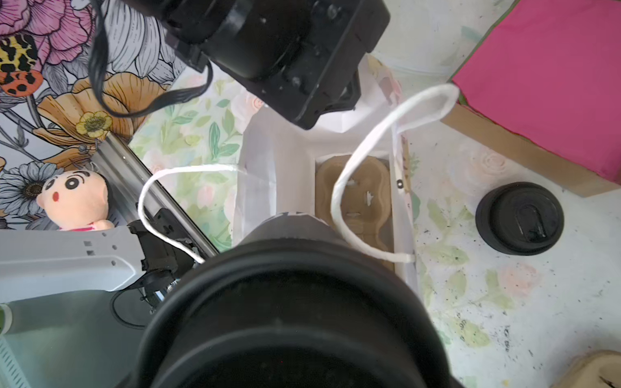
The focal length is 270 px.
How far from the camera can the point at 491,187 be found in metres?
0.41

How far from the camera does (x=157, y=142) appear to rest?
0.51 m

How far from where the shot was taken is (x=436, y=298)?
0.40 m

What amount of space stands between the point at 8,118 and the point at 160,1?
50.4cm

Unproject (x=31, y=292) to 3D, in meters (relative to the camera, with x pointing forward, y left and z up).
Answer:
(0.228, 0.258, -0.085)

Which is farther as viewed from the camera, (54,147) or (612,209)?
(54,147)

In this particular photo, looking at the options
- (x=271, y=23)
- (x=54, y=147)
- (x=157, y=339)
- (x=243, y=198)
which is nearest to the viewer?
(x=157, y=339)

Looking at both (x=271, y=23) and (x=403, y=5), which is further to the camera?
(x=403, y=5)

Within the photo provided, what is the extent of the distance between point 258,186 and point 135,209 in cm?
41.6

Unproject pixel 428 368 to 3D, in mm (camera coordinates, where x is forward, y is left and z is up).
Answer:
(73, -31, -43)

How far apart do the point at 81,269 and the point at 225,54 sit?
0.26 metres

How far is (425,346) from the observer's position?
7.2cm

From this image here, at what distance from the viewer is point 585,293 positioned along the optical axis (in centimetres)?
37.2

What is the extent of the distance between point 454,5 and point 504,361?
1.599 feet

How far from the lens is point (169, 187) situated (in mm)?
488

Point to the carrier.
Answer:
[354,192]

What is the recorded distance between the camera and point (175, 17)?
0.11 m

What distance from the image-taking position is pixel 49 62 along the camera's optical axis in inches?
15.55
